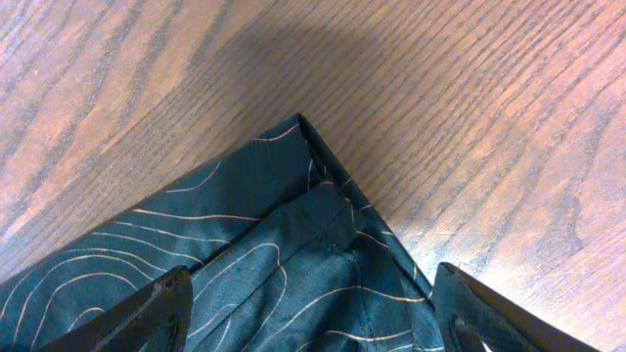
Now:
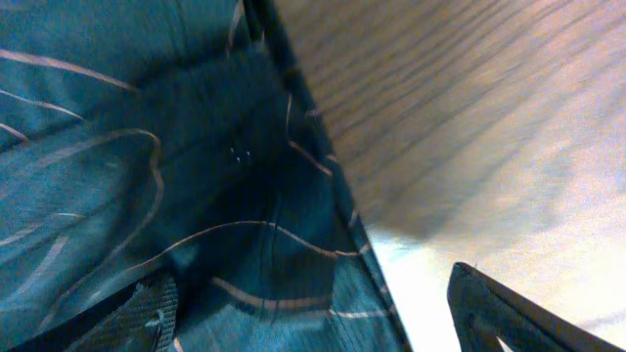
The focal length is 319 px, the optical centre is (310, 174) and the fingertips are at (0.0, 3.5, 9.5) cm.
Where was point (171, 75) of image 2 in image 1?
[280, 208]
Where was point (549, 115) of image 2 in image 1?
[543, 165]
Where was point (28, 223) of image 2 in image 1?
[211, 314]
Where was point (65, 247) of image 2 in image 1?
[230, 327]
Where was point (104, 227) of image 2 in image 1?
[252, 309]
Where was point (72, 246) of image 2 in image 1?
[234, 326]
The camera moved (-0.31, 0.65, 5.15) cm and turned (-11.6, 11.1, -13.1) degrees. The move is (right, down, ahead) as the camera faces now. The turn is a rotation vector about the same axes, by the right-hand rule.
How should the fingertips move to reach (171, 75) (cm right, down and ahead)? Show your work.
In image 1: (280, 208)
Lens distortion: small
Without the rotation = (280, 208) rotated by (11.6, -11.1, 13.1) degrees = (216, 128)
Shift in y = 128 - 75 = 53 px
Pixels from centre = 128 - 174 = -46 px
Depth = (focal length * move down - pixels from centre * move ahead) / shift = (319 * 0.65 - (-46) * 5.15) / 53 = (207.35 - (-236.9)) / 53 = 444.25 / 53 = 8.4 cm
Right of the camera = (x - centre x) * depth / focal length = (171 - 310) * 8.4 / 319 = -3.7 cm
Down from the camera = (y - centre y) * depth / focal length = (75 - 174) * 8.4 / 319 = -2.6 cm
From the fingertips = (right, down, depth) - fingertips = (-3.7, -2.6, 8.4) - (0.0, 3.5, 9.5) = (-3.7, -6.1, -1.1) cm
Between the fingers? no
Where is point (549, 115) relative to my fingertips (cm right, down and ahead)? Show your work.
In image 1: (543, 165)
Lens distortion: small
Without the rotation = (543, 165) rotated by (11.6, -11.1, 13.1) degrees = (464, 146)
Shift in x = 464 - 549 = -85 px
Pixels from centre = 464 - 310 = 154 px
Depth = (focal length * move right - pixels from centre * move ahead) / shift = (319 * (-0.31) - 154 * 5.15) / (-85) = (-98.89 - 793.1) / (-85) = -891.99 / (-85) = 10.5 cm
Right of the camera = (x - centre x) * depth / focal length = (549 - 310) * 10.5 / 319 = 7.9 cm
Down from the camera = (y - centre y) * depth / focal length = (115 - 174) * 10.5 / 319 = -1.9 cm
From the fingertips = (right, down, depth) - fingertips = (7.9, -1.9, 10.5) - (0.0, 3.5, 9.5) = (7.9, -5.4, 1.0) cm
Between the fingers? no
